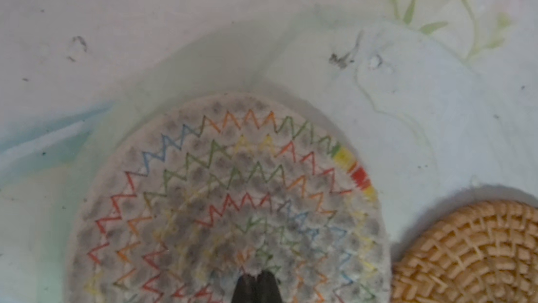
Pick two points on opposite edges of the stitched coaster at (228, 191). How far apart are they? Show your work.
Real size ≈ 10.3 cm
Edges: (68, 256), (388, 243)
Size in the image = √((388 - 68)² + (256 - 243)²) = 320 px
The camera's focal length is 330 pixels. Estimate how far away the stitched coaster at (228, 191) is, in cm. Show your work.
Distance from the camera = focal length × real size / size in the image = 330 × 10.3 / 320 = 10.6 cm
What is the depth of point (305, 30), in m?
0.12
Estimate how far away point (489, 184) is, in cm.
13.2
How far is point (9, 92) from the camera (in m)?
0.10
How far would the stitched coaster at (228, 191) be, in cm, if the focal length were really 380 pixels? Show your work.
Distance from the camera = focal length × real size / size in the image = 380 × 10.3 / 320 = 12.2 cm
